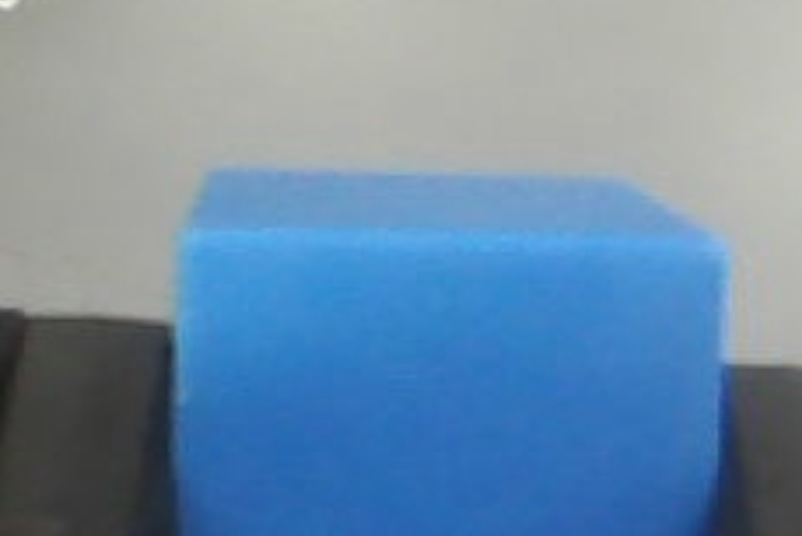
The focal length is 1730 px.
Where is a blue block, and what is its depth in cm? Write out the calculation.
Position in the image: (450, 432)
Endpoints: (180, 472), (716, 472)
Size in pixels = 716 − 180 = 536 px
True size ≈ 3.4 cm
Distance = focal length × true size ÷ size in pixels = 1730 × 3.4 ÷ 536 = 11.0 cm
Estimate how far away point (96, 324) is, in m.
0.117
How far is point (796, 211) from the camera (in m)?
1.557
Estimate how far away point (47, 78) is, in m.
1.578
